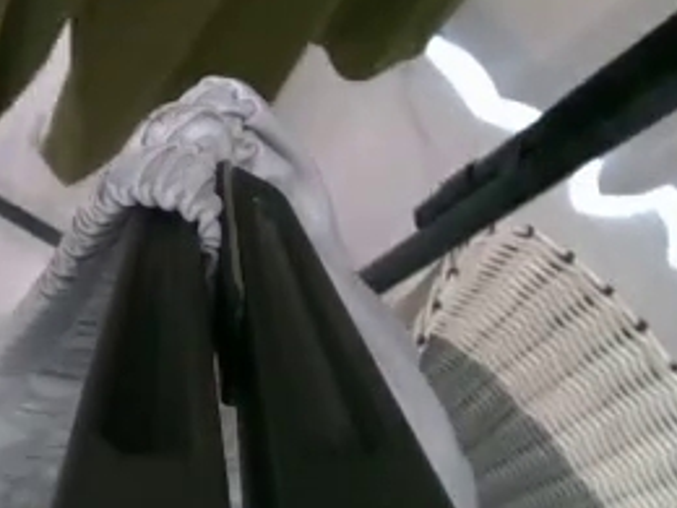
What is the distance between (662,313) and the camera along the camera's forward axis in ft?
4.61

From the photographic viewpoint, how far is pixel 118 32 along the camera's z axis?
0.51m

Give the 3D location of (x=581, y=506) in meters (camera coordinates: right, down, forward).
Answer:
(0.193, 0.208, 0.770)

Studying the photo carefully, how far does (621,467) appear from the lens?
0.73 meters

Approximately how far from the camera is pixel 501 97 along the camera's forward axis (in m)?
1.39

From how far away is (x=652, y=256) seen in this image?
4.717 feet

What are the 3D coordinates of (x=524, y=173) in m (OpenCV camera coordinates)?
(0.105, -0.049, 0.536)

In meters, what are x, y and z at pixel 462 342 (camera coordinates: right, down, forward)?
(0.099, 0.075, 0.769)

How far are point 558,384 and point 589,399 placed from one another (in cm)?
2.5

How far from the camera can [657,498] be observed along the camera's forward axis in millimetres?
714

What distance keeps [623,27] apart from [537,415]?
27.45 inches

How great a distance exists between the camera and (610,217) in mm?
1424

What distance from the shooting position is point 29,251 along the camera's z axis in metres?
0.91

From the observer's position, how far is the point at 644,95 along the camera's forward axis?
47.3 cm
